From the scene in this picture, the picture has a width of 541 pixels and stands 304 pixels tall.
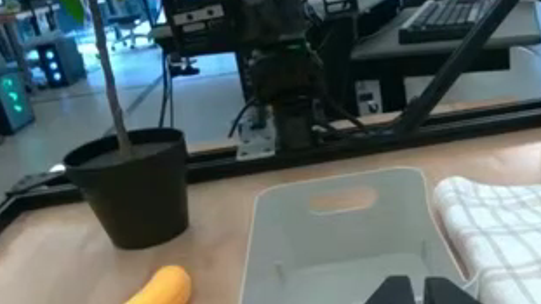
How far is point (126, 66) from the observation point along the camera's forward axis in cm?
505.3

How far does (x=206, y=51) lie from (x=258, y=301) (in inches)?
12.09

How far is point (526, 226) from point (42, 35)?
5547mm

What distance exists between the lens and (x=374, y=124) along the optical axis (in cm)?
76.7

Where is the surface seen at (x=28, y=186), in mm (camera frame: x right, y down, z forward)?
(-310, 49, 798)

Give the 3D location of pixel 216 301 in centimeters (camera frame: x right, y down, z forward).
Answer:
(-4.4, 12.5, 47.4)

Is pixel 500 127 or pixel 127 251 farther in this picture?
pixel 500 127

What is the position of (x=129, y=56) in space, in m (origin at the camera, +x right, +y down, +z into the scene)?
(-1.153, -0.790, 5.129)

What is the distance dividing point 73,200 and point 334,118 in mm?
365

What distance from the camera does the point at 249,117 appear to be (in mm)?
897

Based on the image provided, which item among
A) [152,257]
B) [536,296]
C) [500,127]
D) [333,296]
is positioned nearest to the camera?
[536,296]

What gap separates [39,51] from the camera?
5458 mm

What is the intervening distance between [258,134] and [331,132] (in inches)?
4.30

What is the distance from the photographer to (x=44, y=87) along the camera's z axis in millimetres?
5705

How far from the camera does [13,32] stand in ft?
16.65

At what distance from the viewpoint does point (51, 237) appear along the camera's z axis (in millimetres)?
667

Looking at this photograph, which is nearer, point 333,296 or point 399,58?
point 333,296

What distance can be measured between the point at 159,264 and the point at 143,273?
0.02m

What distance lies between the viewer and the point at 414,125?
72.2cm

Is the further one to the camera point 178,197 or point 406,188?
point 178,197

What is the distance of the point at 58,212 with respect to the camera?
738 millimetres

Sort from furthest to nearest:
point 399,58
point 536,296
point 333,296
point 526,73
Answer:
1. point 399,58
2. point 526,73
3. point 333,296
4. point 536,296

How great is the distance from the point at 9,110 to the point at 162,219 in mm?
4371
